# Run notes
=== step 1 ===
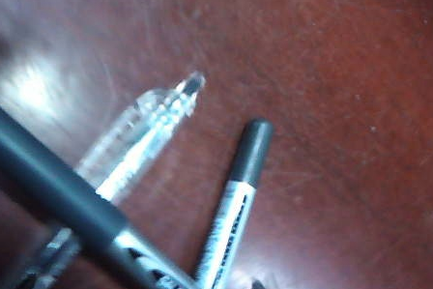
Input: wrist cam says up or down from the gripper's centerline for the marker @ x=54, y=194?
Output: Up.
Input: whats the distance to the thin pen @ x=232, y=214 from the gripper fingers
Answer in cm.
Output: 4.6 centimeters.
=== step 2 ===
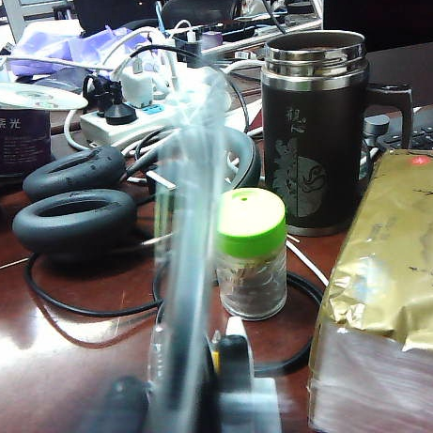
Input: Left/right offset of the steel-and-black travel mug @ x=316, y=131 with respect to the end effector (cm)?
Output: Right: 7.4 centimeters.
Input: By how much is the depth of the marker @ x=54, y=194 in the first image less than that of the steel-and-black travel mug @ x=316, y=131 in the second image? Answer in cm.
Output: 21.6 centimeters.
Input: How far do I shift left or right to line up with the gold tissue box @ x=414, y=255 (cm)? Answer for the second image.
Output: Right: 9.4 centimeters.
